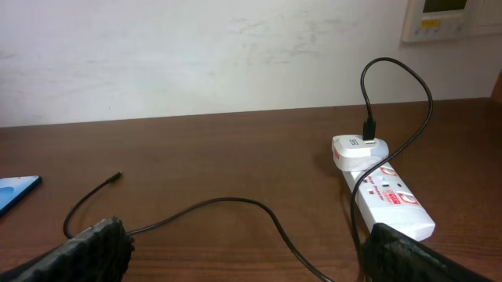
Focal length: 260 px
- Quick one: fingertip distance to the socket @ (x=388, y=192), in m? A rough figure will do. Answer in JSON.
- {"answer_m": 0.28}
